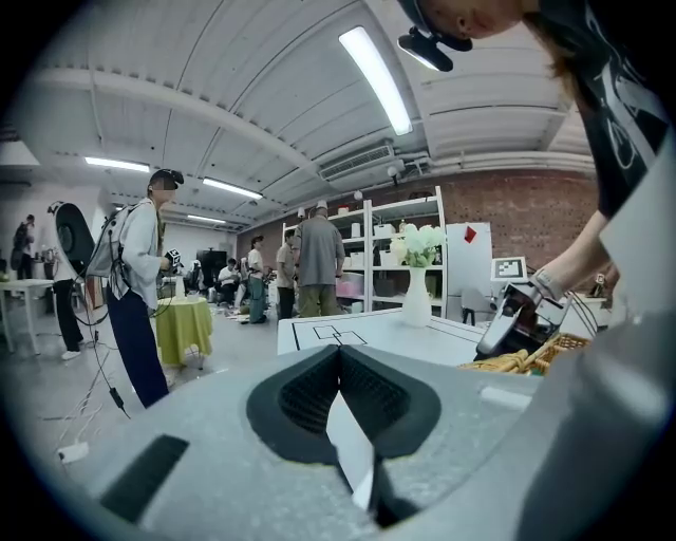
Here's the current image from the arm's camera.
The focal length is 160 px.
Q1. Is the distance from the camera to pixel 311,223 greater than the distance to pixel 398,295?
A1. No

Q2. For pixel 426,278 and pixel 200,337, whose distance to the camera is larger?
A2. Pixel 426,278

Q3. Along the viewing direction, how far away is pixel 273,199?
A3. About 4.09 meters

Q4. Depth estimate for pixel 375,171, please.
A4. About 2.43 meters

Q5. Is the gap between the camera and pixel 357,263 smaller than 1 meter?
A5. No

